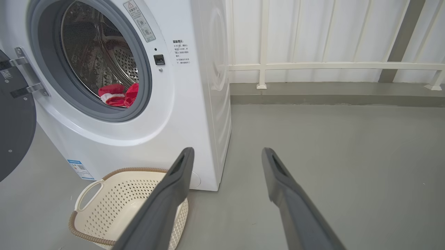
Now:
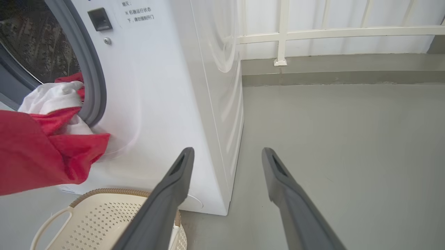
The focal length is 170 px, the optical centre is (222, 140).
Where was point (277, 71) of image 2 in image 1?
[259, 92]
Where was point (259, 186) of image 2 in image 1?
[242, 174]
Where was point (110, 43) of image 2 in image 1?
[161, 71]
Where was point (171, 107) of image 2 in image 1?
[190, 106]
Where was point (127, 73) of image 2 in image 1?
[167, 87]
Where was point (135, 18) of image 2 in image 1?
[180, 62]
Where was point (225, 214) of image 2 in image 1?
[216, 189]
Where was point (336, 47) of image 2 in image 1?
[306, 76]
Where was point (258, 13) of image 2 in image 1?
[245, 48]
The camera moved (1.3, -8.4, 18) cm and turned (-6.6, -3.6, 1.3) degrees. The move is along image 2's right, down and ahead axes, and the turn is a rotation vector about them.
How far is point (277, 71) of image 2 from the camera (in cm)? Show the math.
Match in image 1: (259, 92)
Lens distortion: small
Corrected for the turn = (259, 92) rotated by (6.6, 3.6, -1.3) degrees = (271, 68)
Parallax in x = 271 - 277 = -6 px, too small to triangulate
Estimated depth ≈ 96.6 cm
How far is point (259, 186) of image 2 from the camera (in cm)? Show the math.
Match in image 1: (242, 174)
Lens distortion: small
Corrected for the turn = (242, 174) rotated by (6.6, 3.6, -1.3) degrees = (253, 154)
Parallax in y = 154 - 186 = -32 px
Pixels from centre = 154 - 140 = 14 px
Depth = (focal length · move down - pixels from centre · move ahead) / parallax = (170 · (-8.4) - 14 · 18) / (-32) = (-1428 - 252) / (-32) = -1680 / (-32) = 52.5 cm
